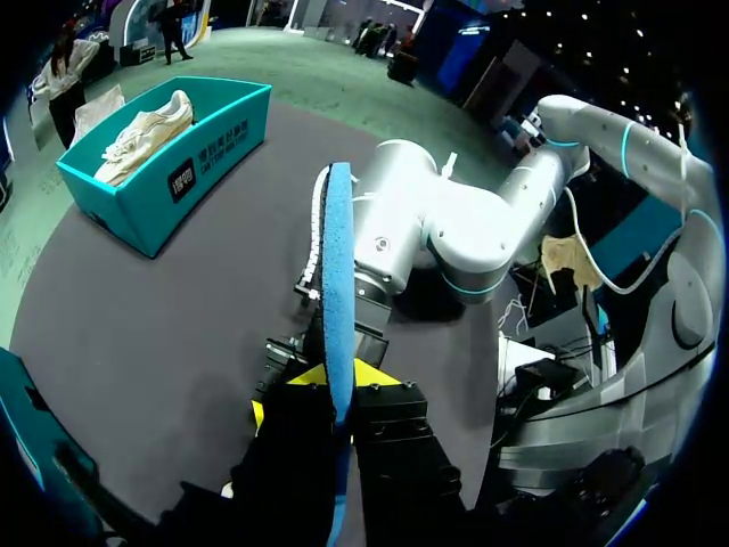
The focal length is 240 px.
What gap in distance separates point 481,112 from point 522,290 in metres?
4.943

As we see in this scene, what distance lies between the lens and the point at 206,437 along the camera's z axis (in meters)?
0.199

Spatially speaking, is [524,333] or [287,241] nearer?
[287,241]

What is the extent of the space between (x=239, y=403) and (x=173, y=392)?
0.301 ft

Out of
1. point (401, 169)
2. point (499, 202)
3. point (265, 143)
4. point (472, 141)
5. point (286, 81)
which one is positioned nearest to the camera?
point (499, 202)

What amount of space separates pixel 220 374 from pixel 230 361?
0.022 m

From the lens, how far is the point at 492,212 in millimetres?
220

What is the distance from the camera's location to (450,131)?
3.092 m

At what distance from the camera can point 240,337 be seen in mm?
278

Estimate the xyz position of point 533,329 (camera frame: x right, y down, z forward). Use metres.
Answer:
(0.959, 0.309, 1.016)

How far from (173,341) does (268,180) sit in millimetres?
329

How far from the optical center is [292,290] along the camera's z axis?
333mm

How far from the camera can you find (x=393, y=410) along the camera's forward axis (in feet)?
0.247

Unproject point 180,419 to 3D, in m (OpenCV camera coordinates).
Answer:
(-0.216, 0.181, 0.195)

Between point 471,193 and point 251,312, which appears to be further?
point 251,312

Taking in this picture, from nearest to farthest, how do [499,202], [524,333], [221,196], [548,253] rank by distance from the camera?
[499,202] < [221,196] < [524,333] < [548,253]

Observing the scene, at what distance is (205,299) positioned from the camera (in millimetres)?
283

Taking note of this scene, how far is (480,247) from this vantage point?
0.722 feet

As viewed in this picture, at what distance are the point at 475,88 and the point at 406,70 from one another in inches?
63.90

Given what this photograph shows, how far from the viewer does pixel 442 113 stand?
140.26 inches

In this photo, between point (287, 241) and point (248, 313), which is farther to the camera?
point (287, 241)

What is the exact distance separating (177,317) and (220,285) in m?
0.080

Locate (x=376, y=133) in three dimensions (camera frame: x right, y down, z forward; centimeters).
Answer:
(21.6, -145.2, 222.7)
